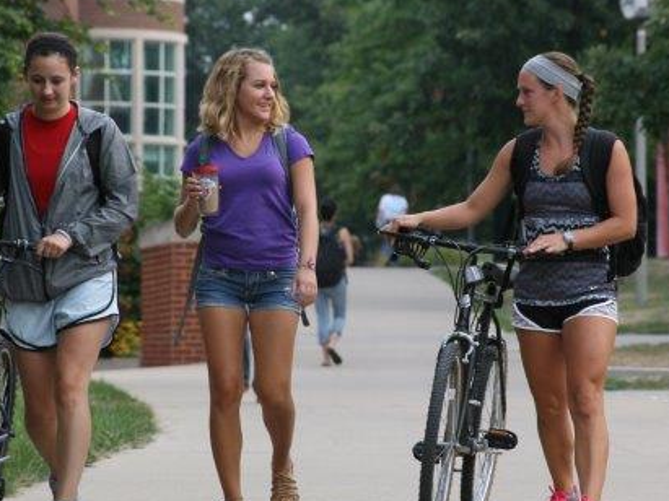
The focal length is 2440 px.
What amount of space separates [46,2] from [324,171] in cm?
4731

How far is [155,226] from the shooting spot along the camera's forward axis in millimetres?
28798

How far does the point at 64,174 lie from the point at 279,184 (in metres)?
0.80

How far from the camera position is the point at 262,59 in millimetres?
9197

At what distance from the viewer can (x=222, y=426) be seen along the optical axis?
30.4ft

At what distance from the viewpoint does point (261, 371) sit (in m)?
9.26

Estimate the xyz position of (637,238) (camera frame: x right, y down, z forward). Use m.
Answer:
(1.13, -0.05, 9.09)

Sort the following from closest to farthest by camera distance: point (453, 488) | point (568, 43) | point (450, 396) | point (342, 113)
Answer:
point (450, 396) < point (453, 488) < point (568, 43) < point (342, 113)

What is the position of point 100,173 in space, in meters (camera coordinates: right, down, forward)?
(-0.87, -0.29, 9.06)

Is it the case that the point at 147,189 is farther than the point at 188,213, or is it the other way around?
the point at 147,189

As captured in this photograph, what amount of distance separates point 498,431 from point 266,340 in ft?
3.15

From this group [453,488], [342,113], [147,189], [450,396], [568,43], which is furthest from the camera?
[342,113]

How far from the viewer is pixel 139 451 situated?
520 inches

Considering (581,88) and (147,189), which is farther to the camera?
(147,189)

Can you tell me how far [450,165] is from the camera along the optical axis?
5425cm

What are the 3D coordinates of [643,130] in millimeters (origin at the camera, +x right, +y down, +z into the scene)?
(3025, -1170, 23899)

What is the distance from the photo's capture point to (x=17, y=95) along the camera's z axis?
34.4 m

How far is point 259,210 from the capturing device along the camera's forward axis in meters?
9.14

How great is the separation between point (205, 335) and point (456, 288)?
1.03 m

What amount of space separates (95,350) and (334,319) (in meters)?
14.1

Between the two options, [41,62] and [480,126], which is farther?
[480,126]

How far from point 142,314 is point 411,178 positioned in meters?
29.9

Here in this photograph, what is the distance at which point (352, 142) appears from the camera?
64668mm
